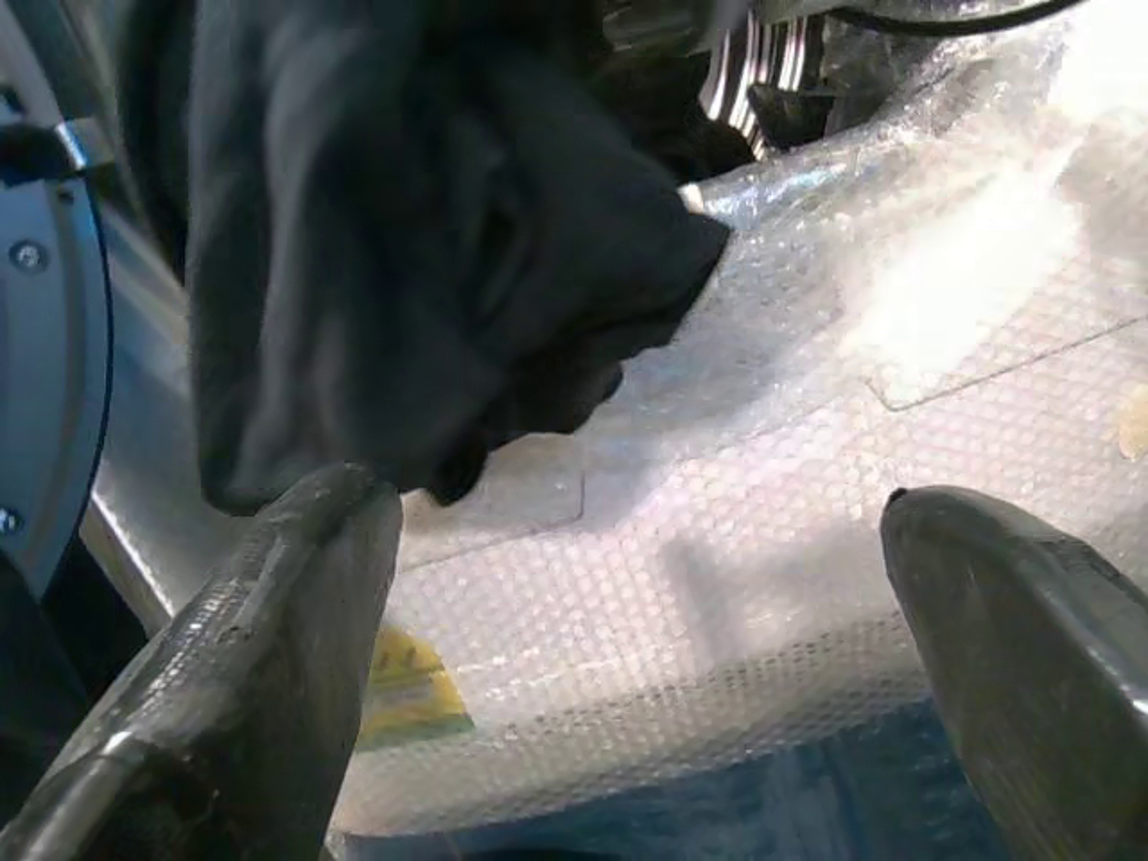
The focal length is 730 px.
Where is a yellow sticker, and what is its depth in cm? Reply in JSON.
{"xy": [413, 704], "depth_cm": 35.4}
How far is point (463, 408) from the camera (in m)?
0.172
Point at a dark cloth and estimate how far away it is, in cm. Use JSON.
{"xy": [436, 250], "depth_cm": 16.3}
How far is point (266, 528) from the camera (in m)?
0.076
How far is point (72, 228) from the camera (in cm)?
25.7
